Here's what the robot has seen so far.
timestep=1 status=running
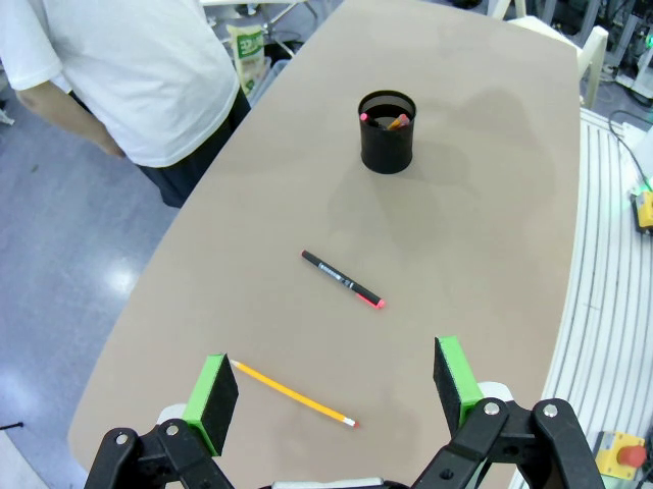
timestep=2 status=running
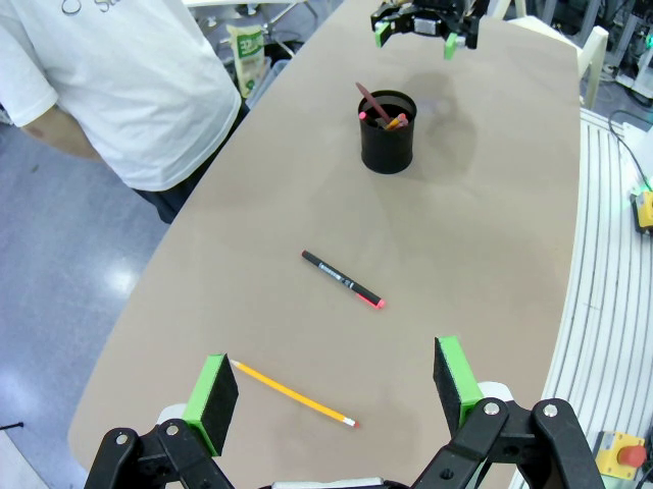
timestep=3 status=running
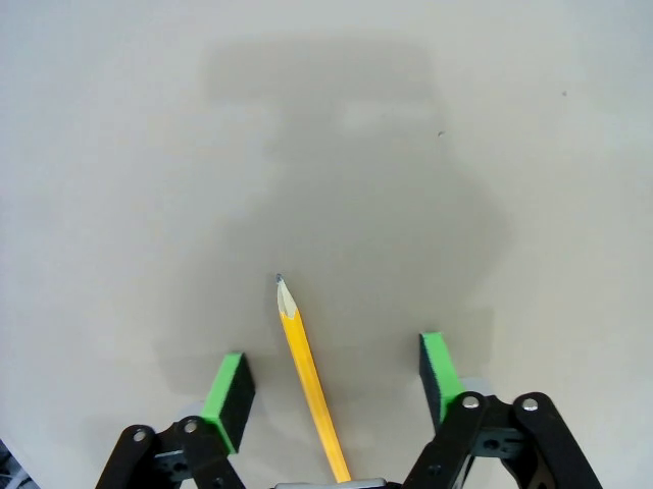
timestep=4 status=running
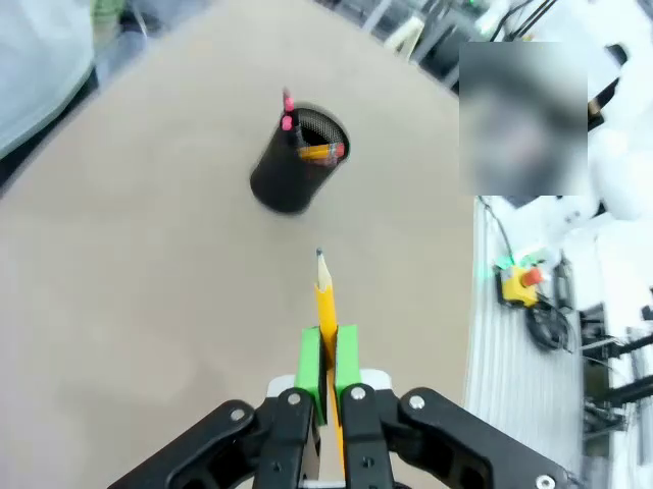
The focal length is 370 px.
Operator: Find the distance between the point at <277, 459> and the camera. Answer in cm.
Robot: About 8 centimeters.
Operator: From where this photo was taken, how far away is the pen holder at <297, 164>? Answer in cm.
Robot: About 36 centimeters.
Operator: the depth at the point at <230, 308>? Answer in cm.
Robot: About 36 centimeters.
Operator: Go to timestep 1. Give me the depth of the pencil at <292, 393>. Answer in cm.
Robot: About 44 centimeters.
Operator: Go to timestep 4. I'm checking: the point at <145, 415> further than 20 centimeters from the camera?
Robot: Yes.
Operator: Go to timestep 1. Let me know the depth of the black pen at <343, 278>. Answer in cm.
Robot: About 49 centimeters.
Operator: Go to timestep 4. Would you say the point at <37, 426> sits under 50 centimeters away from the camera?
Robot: Yes.
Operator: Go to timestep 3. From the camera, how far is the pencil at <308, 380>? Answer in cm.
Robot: About 15 centimeters.
